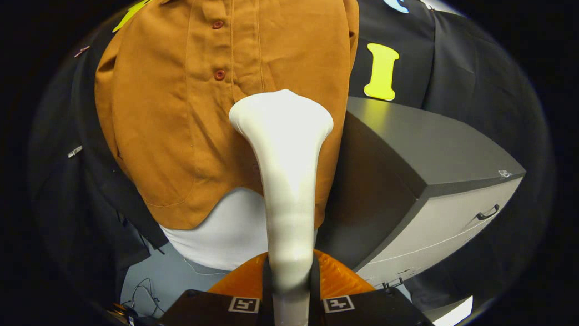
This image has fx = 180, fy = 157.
**Say the depth of the grey cabinet at 433,163. I need it in m. Tell me briefly.**
Maybe 0.13 m.

**Guess how far the brown shirt at 200,113 is from the lens. I need it in m. Tell me briefly.**
About 0.22 m.

**Check: pixel 313,46 nearer than 0.5 m to camera? Answer yes or no.**
Yes

**In this picture, how far from the camera is the white steamer at 286,163? I need it in m. Tell me briefly.**
About 0.12 m from the camera.

**Can you tell how much farther the camera is from pixel 431,139 than from pixel 293,267? I need it in m. Tell me briefly.**
About 0.08 m further away.

**Please determine how far apart the brown shirt at 200,113 and the grey cabinet at 433,163 are. I need it in m. Tell me briefly.**
About 0.28 m, straight-line.

**Which one is closer up, pixel 445,163 or pixel 215,299? Tell me briefly.**
Should be pixel 215,299.

**does pixel 389,226 sit further than 0.06 m away from the lens
Answer yes or no.**
Yes

